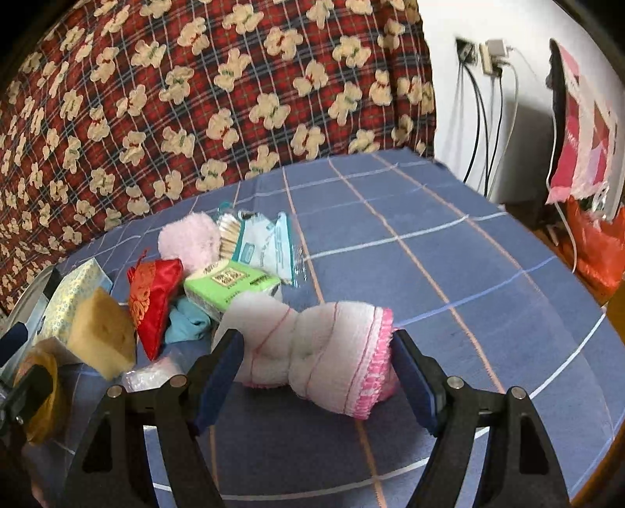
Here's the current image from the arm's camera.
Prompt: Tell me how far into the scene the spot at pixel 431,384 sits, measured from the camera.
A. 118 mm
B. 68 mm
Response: B

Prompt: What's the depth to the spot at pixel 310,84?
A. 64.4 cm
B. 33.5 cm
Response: B

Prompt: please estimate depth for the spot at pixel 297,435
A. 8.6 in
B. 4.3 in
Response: B

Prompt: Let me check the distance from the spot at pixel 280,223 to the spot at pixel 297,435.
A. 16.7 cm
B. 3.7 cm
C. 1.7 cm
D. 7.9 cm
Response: A

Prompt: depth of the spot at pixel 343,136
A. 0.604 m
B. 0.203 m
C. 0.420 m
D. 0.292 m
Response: C

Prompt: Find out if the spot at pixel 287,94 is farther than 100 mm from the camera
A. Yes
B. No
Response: A

